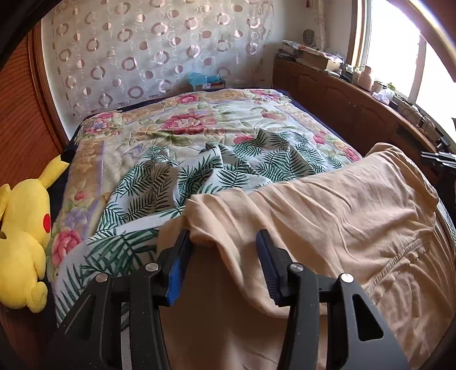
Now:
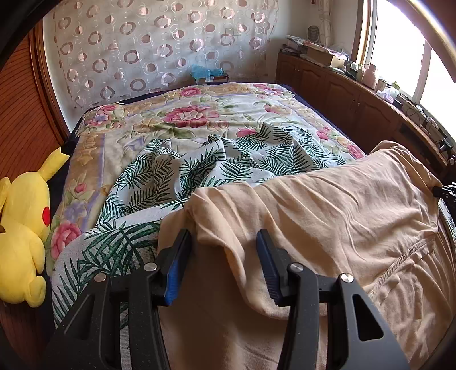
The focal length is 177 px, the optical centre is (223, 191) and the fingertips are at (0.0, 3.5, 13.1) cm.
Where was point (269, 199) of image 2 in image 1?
[262, 205]
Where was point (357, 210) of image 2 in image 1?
[350, 213]
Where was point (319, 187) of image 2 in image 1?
[312, 193]
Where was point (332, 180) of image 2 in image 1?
[325, 185]
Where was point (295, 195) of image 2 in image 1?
[288, 200]
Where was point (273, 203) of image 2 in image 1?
[266, 208]
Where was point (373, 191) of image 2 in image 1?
[366, 194]
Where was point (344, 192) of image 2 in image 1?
[337, 196]
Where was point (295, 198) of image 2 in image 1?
[287, 204]
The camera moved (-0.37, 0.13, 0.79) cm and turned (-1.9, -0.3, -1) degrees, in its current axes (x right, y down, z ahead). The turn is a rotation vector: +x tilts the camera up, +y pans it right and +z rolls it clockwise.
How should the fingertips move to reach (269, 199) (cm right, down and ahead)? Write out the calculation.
Match in image 1: (262, 205)
Lens distortion: small
Without the rotation = (262, 205) rotated by (1.9, 0.3, 1) degrees = (263, 200)
Shift in x = 263 - 269 = -6 px, too small to triangulate
Estimated depth ≈ 13.8 cm
Right of the camera = (x - centre x) × depth / focal length = (269 - 223) × 13.8 / 177 = 3.6 cm
Down from the camera = (y - centre y) × depth / focal length = (199 - 191) × 13.8 / 177 = 0.6 cm
From the fingertips = (right, down, depth) - fingertips = (3.6, 0.6, 13.8) - (0.0, 3.5, 13.1) = (3.6, -2.9, 0.7) cm
Would the fingertips close on that exact spot? no
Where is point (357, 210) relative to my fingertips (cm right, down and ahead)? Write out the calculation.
Match in image 1: (350, 213)
Lens distortion: too large to triangulate
Estimated depth ≈ 13.7 cm
Right of the camera ≈ 13.2 cm
Down from the camera ≈ 1.9 cm
From the fingertips = (right, down, depth) - fingertips = (13.2, 1.9, 13.7) - (0.0, 3.5, 13.1) = (13.2, -1.6, 0.6) cm
Would the fingertips close on that exact spot? no
